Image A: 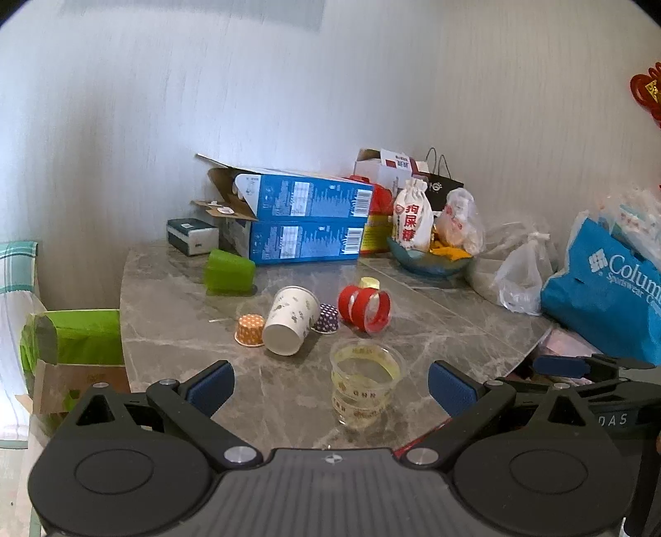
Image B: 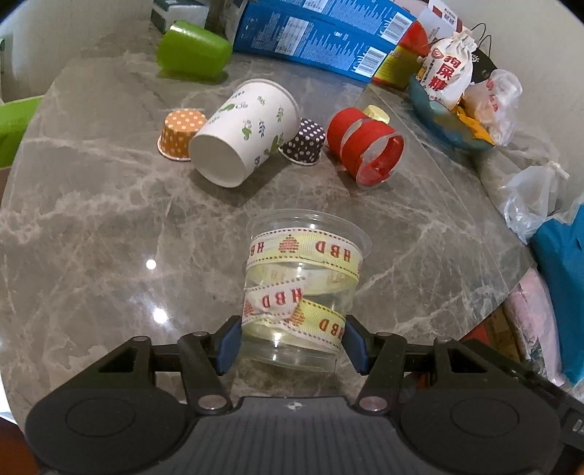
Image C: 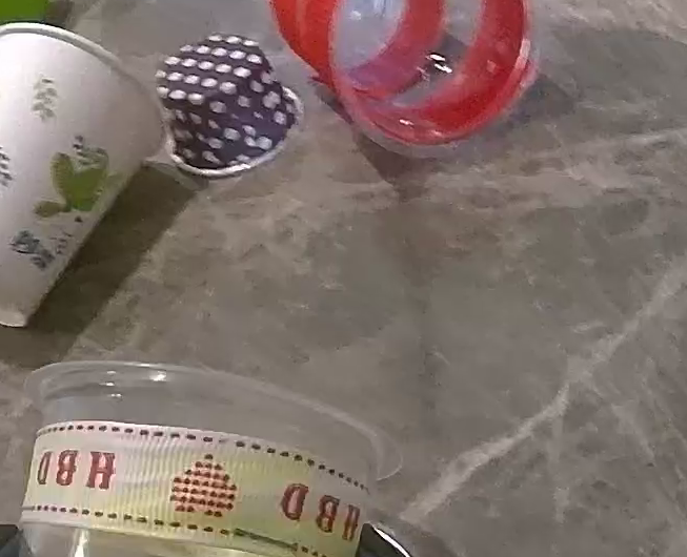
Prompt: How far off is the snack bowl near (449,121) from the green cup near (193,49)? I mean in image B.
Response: approximately 47.6 centimeters

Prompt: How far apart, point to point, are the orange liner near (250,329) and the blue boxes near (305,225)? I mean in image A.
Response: approximately 38.0 centimeters

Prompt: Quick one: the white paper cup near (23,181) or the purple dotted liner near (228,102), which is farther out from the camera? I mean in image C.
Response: the purple dotted liner

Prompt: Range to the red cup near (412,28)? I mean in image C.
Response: approximately 27.0 centimeters

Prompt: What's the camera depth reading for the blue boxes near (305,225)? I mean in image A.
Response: approximately 72.6 centimeters

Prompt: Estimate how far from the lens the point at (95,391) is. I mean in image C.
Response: approximately 11.8 centimeters

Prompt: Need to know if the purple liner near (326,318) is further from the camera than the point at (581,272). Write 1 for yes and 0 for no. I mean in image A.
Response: 0

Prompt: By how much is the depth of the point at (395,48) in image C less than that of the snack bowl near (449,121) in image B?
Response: 16.6 centimeters

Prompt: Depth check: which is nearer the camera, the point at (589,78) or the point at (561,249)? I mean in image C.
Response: the point at (561,249)

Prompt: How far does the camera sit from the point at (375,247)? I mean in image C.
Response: approximately 23.6 centimeters

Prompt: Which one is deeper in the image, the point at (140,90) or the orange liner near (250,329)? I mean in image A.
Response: the point at (140,90)

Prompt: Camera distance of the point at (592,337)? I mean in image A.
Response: approximately 54.9 centimeters

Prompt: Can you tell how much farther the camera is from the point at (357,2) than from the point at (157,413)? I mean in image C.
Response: approximately 10.2 centimeters

